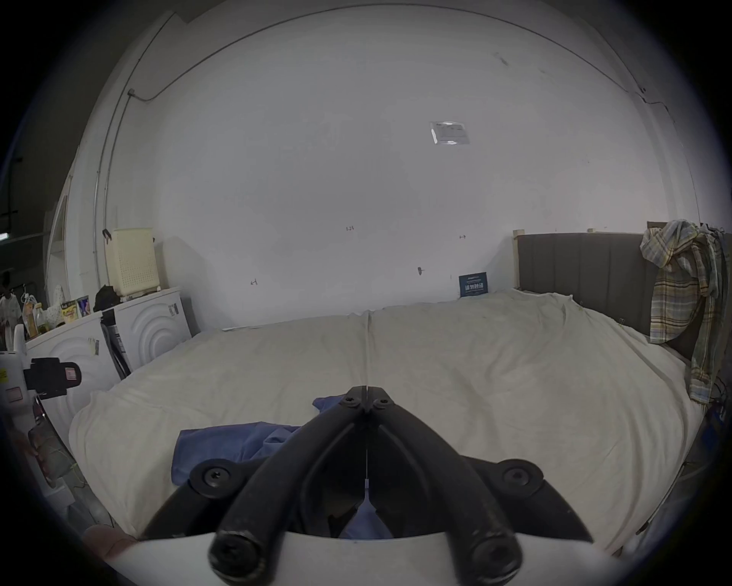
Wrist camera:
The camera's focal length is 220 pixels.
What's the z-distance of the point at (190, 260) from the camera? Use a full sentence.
The picture puts the point at (190, 260) at a depth of 1.224 metres.
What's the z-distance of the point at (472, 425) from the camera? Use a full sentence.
The picture puts the point at (472, 425) at a depth of 0.306 metres.
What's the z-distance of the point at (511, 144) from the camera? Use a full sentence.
The picture puts the point at (511, 144) at a depth of 0.960 metres.
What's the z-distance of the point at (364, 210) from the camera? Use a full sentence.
The picture puts the point at (364, 210) at a depth of 1.110 metres.
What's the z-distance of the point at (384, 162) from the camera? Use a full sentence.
The picture puts the point at (384, 162) at a depth of 1.051 metres.
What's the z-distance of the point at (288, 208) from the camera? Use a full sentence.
The picture puts the point at (288, 208) at a depth of 1.129 metres.
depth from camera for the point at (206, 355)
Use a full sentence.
The camera sees the point at (206, 355) at a depth of 0.767 metres.
